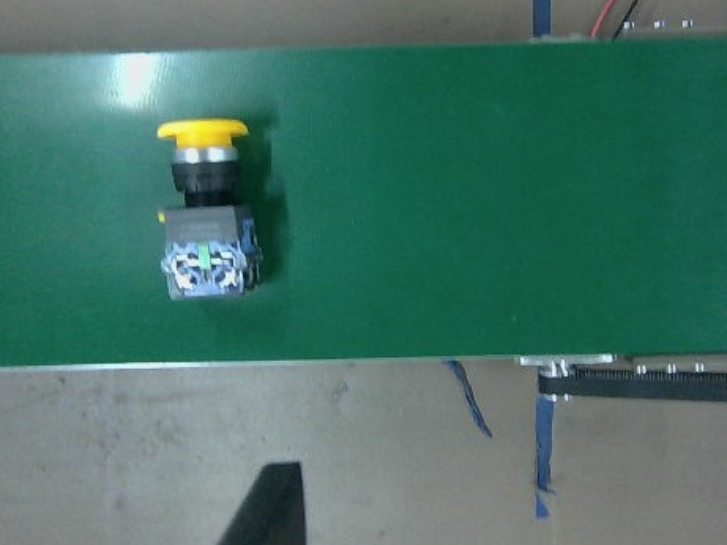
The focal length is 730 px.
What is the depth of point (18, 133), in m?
0.356
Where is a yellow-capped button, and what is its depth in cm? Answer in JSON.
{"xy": [204, 133], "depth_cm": 34.1}
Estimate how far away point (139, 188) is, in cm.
35.6
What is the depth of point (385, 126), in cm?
35.6
